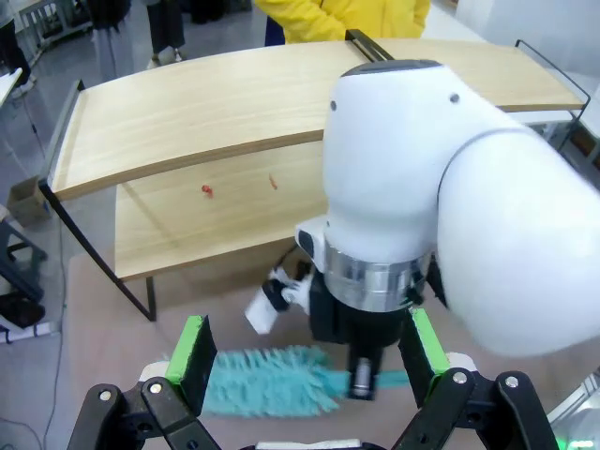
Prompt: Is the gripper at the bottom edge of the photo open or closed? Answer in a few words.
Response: Open

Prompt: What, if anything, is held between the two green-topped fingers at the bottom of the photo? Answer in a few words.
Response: Nothing

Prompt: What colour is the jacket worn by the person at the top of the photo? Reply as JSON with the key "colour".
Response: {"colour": "yellow"}

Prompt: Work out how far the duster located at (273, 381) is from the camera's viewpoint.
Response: 39.6cm

